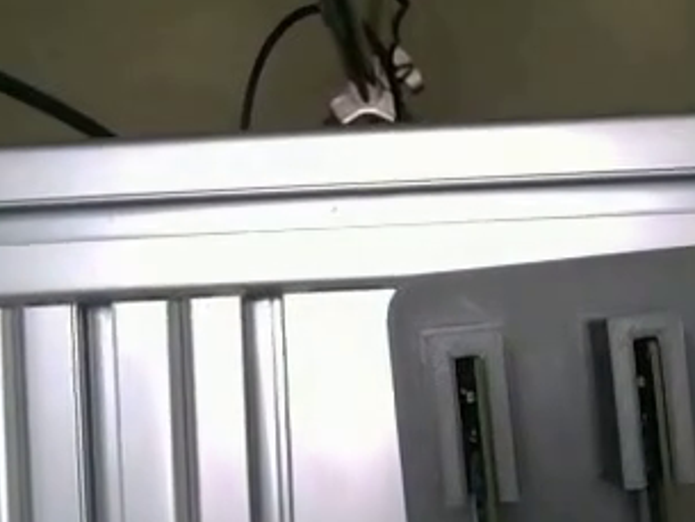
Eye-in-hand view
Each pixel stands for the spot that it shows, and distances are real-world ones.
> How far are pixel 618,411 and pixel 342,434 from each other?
65 mm
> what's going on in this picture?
it's a close-up of a shiny silver metal frame with grooves, a grey panel with raised slots holding thin upright pieces at the lower right, and some dark cables at the top.
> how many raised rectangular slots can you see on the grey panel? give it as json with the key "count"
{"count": 2}
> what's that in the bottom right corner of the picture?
a grey panel with raised slots
